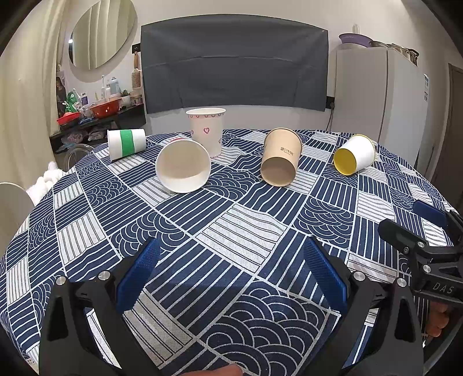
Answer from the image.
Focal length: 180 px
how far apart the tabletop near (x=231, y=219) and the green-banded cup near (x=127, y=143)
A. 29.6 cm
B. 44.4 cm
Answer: A.
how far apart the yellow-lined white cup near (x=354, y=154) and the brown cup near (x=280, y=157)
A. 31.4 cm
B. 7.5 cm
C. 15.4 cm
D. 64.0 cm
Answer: C.
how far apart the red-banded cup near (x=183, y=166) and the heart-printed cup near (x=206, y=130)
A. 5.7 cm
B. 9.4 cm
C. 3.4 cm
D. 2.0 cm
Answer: B.
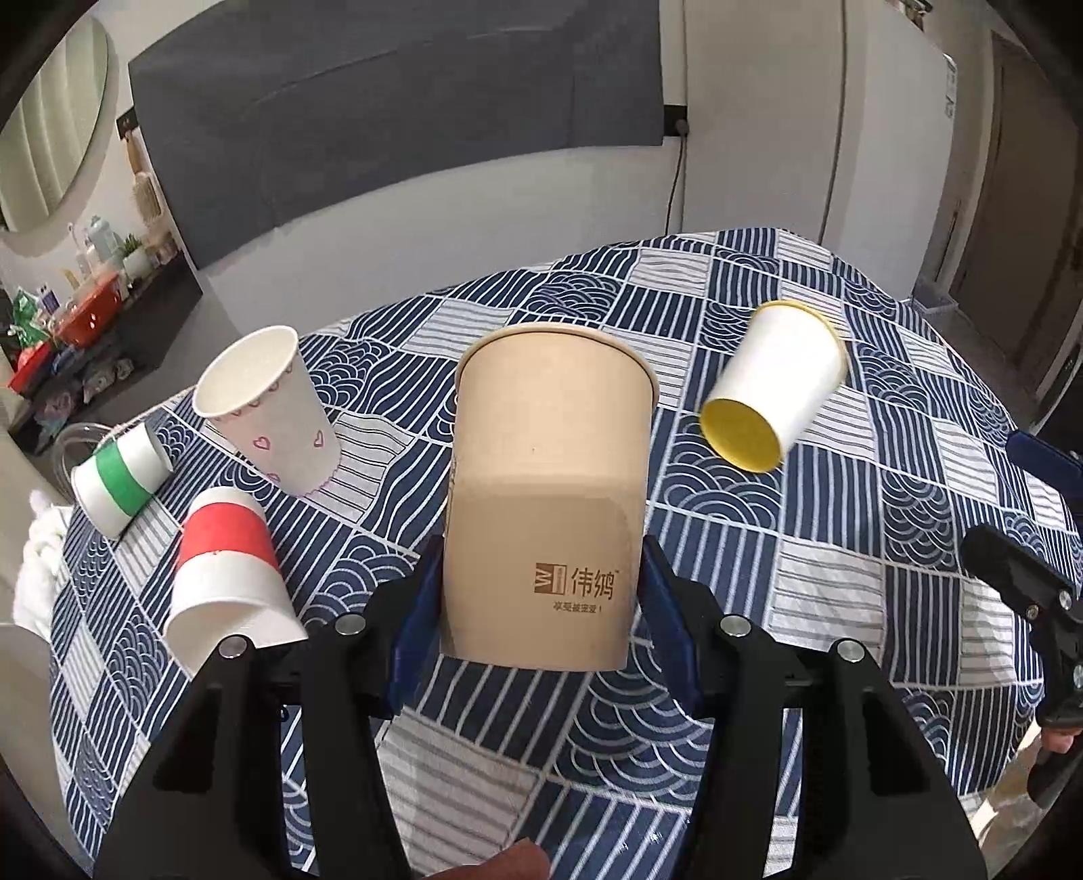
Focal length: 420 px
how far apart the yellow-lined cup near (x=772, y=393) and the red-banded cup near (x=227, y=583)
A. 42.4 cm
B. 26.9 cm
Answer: B.
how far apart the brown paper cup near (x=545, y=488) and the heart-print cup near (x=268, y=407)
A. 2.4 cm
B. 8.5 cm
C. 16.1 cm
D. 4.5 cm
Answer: C.
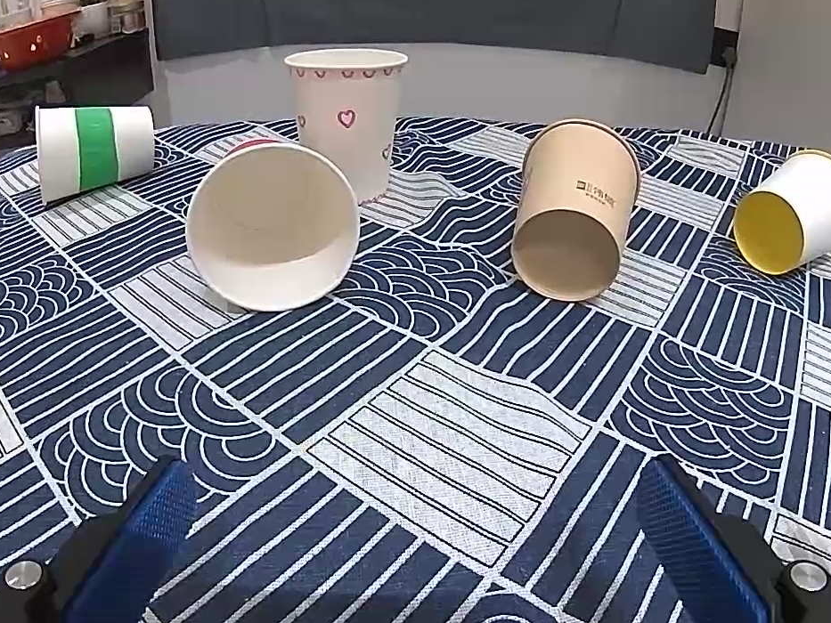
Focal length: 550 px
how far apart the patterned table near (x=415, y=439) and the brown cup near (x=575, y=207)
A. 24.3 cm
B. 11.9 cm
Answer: B.
